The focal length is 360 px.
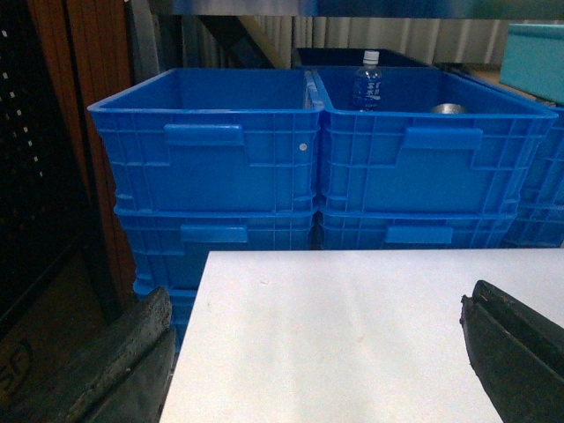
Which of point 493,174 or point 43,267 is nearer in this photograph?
point 493,174

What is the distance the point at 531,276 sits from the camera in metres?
0.51

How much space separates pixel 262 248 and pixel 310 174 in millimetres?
144

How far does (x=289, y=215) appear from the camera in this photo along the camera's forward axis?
538 millimetres

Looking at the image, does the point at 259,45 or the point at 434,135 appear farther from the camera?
the point at 259,45

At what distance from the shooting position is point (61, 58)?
0.82 metres

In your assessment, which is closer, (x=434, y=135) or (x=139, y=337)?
(x=139, y=337)

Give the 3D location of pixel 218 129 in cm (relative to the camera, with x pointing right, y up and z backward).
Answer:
(-9.1, 11.5, -45.8)

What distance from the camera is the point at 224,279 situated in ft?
1.62

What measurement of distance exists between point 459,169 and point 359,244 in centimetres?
18.6

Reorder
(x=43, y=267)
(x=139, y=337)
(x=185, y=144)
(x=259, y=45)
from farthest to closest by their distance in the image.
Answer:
(x=259, y=45), (x=43, y=267), (x=185, y=144), (x=139, y=337)

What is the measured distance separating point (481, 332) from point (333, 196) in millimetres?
451

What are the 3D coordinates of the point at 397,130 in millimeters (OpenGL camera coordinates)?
(146, 120, -480)

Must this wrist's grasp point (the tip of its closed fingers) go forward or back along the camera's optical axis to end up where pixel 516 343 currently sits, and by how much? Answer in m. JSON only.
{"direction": "back", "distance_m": 0.022}

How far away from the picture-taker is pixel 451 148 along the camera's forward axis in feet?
1.58

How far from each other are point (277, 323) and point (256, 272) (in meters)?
0.10

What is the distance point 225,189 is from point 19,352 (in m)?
0.70

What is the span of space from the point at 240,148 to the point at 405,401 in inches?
14.06

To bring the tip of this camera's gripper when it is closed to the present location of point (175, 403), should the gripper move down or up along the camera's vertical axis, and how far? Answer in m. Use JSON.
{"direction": "down", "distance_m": 0.153}

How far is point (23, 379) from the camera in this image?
0.82 meters

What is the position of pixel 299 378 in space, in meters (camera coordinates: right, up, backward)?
(0.010, -0.163, -0.362)

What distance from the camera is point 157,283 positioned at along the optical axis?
2.001ft

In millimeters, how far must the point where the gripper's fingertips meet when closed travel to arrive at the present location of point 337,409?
284

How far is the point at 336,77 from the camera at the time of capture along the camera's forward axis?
0.82 metres

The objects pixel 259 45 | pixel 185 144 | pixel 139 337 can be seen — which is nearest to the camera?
pixel 139 337

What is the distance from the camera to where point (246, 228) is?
0.55m

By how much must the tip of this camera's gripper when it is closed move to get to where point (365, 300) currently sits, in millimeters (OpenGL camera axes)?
(90, -83, -365)
